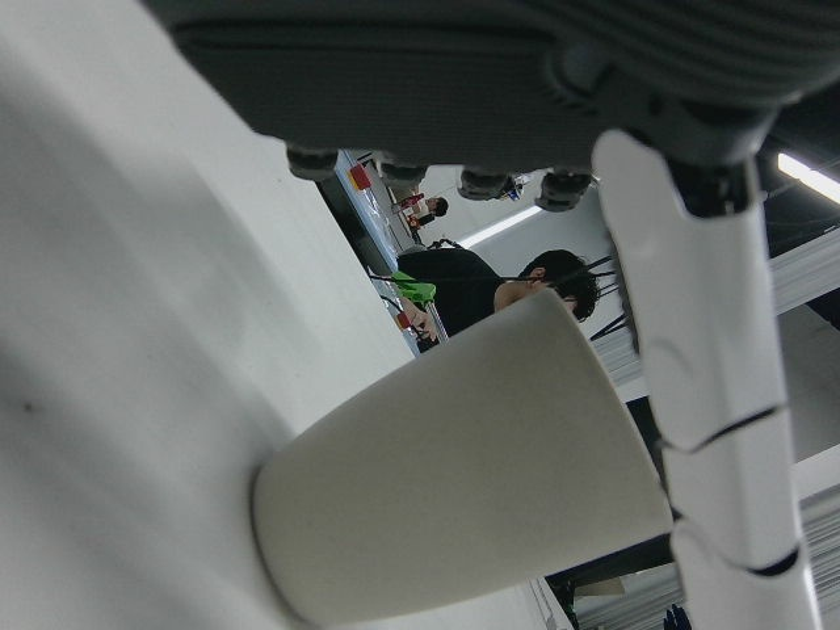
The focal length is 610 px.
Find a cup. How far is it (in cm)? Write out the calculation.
Location: (461, 486)
Edges: (268, 569), (622, 404)
Apparent span = sqrt((622 - 268)^2 + (569 - 404)^2) = 391 px
Real span: about 10.6 cm
Distance = focal length * real span / apparent span = 610 * 10.6 / 391 = 16.5 cm
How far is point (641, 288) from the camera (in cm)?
8.1
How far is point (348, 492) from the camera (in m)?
0.16
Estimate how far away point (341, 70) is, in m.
0.08
